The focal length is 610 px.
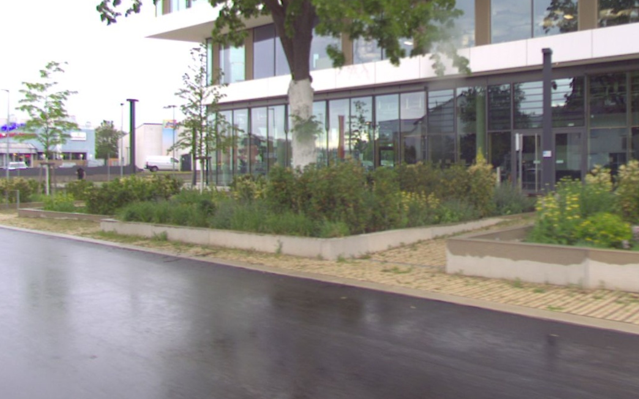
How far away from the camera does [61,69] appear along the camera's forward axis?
98.7 feet

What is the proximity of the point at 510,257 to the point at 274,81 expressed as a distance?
2832 cm

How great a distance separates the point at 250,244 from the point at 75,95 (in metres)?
21.8

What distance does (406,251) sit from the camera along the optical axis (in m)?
11.0

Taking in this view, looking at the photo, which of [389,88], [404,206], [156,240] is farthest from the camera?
[389,88]

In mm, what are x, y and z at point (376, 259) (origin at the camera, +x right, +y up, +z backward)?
(966, -967, -10254)

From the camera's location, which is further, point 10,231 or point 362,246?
point 10,231

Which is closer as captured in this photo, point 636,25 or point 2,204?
point 636,25

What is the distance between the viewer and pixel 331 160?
12336 millimetres

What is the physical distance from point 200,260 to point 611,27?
17.8m

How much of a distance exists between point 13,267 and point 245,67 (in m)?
28.0

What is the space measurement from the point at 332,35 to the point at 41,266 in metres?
6.17

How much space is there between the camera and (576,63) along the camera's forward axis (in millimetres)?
22596

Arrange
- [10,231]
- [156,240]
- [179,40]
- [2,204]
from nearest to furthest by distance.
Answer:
[156,240]
[10,231]
[2,204]
[179,40]

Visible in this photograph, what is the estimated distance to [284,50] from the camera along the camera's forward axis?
48.4 ft

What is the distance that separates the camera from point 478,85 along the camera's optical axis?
2626 centimetres

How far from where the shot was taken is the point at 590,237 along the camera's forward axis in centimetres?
912

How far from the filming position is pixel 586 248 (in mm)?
8392

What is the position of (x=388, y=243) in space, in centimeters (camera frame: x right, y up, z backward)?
(127, -78, -1107)

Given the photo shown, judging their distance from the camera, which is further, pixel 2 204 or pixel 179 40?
pixel 179 40

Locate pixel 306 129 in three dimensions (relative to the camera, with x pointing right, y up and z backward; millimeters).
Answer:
(-262, 1554, -13964)

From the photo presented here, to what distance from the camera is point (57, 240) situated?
14.8 metres

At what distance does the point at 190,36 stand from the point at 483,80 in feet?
65.6
